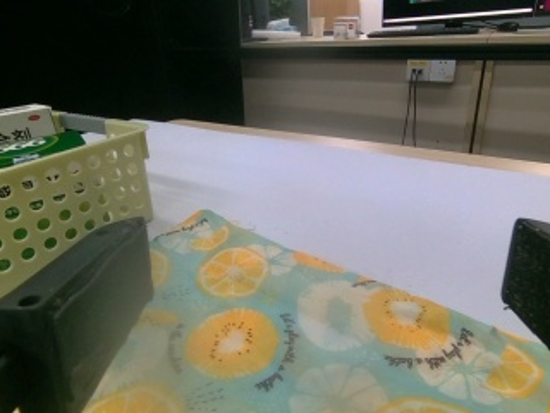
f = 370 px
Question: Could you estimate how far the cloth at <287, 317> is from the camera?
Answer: Around 21.4 cm.

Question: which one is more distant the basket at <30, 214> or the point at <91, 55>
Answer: The point at <91, 55>.

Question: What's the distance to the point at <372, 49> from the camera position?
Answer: Around 148.7 cm.

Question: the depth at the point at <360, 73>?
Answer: Around 156.4 cm.

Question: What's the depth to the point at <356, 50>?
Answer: Around 153.4 cm.

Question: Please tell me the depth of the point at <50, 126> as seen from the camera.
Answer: Around 36.7 cm.

